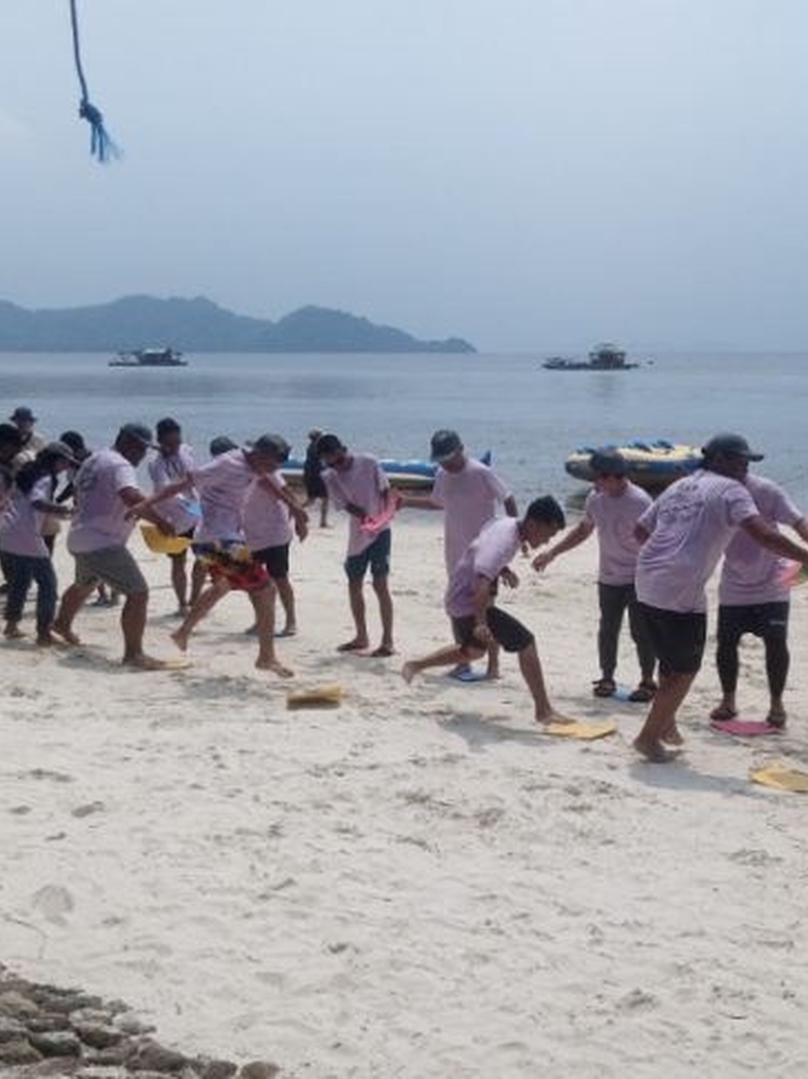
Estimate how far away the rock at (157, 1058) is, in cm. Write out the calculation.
Endpoints: (127, 1056), (188, 1063)
Actual size ≈ 17.3 cm
Size in pixels = √((188 - 127)² + (1063 - 1056)²) = 61 px
Focal length ≈ 1420 px
Depth = focal length × actual size / size in pixels = 1420 × 17.3 / 61 = 402.7 cm
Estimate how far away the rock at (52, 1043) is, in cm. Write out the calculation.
Endpoints: (29, 1043), (82, 1043)
Actual size ≈ 15.2 cm
Size in pixels = 82 - 29 = 53 px
Depth = focal length × actual size / size in pixels = 1420 × 15.2 / 53 = 407.2 cm
